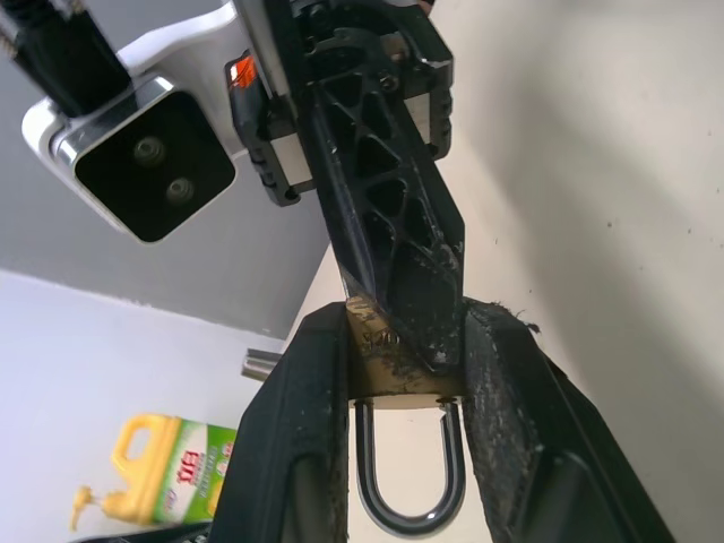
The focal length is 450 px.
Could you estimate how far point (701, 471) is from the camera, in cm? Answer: About 11.7 cm.
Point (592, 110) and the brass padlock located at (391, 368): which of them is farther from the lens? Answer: Point (592, 110).
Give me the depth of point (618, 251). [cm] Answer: About 16.4 cm.
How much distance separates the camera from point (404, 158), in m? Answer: About 0.102 m.
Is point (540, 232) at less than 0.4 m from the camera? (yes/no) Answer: Yes.
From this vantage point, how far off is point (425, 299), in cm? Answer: About 8.9 cm.
